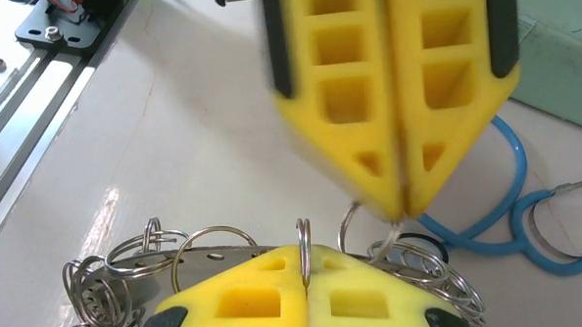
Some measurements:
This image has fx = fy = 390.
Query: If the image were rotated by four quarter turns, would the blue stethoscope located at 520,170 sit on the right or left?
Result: right
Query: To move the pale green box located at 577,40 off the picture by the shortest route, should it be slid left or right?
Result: right
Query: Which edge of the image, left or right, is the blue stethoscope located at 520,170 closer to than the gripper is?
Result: right
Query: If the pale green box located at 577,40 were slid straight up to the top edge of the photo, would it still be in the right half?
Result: yes
